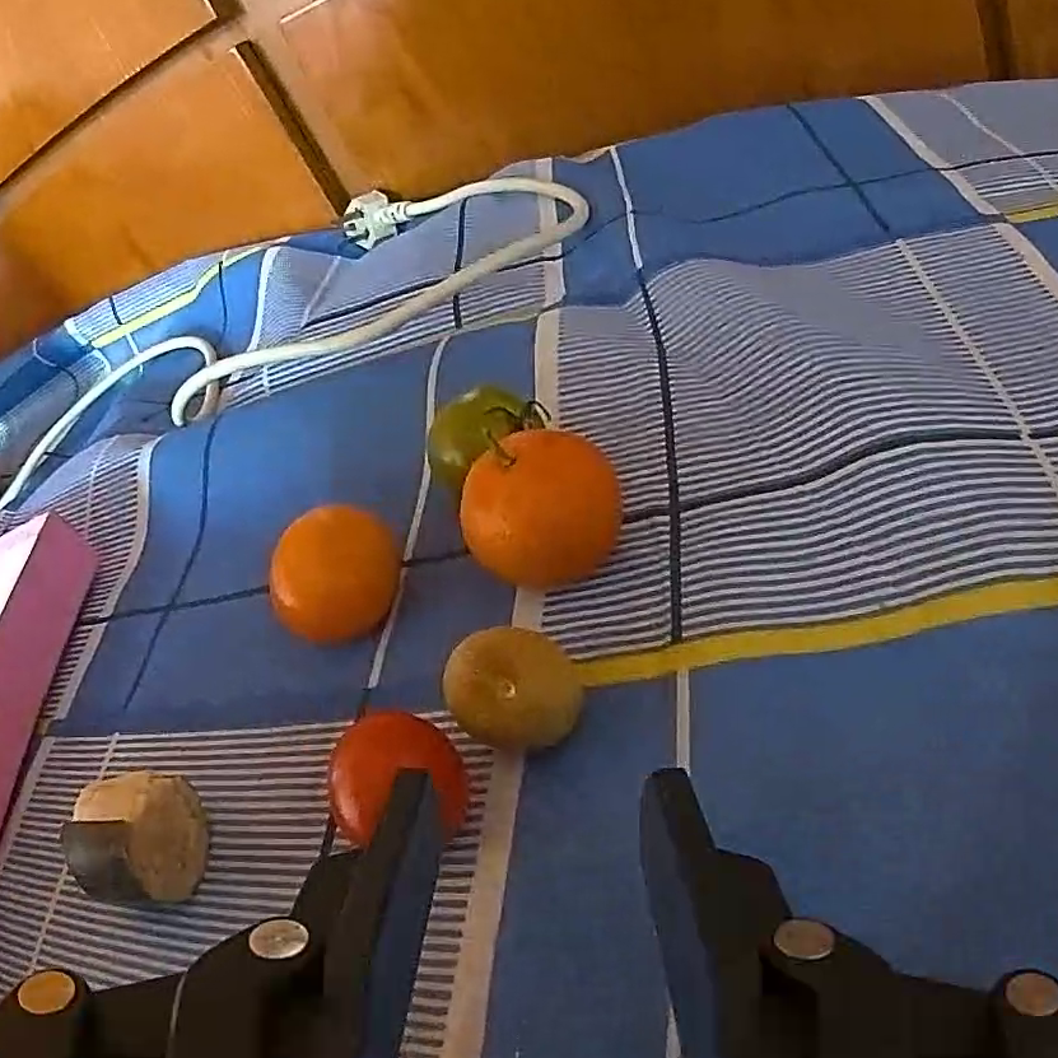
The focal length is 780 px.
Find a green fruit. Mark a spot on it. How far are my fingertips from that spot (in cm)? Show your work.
Where the fingertips would meet: pixel (545, 794), depth: about 12.9 cm
Green fruit: pixel (466, 424), depth: about 20.9 cm
Forward = object depth - fingertip depth = 20.9 - 12.9 = 8.0 cm
Right of the fingertips: about -2.1 cm
Down from the fingertips: about -7.8 cm
Straight-line distance = sqrt(forward^2 + right^2 + down^2) = sqrt(8.0^2 + (-2.1)^2 + (-7.8)^2) = 11.4 cm
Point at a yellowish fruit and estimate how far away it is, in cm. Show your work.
Location: (508, 683)
Edges: (443, 688), (582, 688)
Size in the image = 582 - 443 = 139 px
Actual size: about 2.8 cm
Depth = focal length * actual size / size in the image = 780 * 2.8 / 139 = 15.7 cm
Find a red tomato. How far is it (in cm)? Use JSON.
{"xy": [388, 740], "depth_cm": 14.8}
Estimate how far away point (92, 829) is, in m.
0.151
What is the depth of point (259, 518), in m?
0.261
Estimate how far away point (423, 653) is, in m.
0.195
